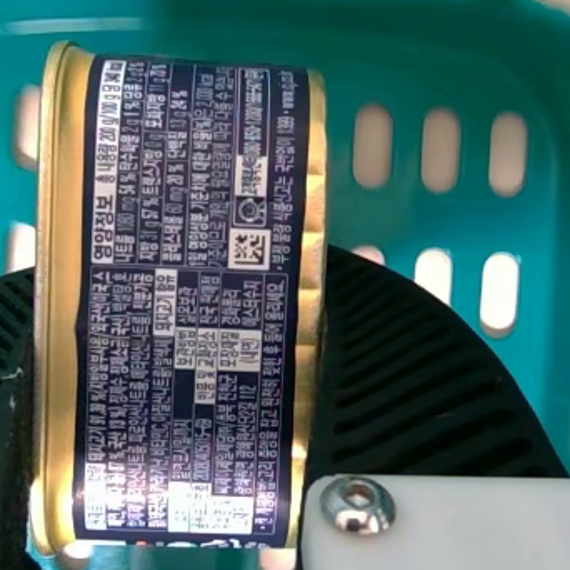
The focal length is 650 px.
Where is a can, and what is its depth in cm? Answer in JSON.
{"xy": [202, 295], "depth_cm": 10.8}
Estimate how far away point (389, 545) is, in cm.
6.4
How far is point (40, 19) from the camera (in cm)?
16.9
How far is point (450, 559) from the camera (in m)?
0.06
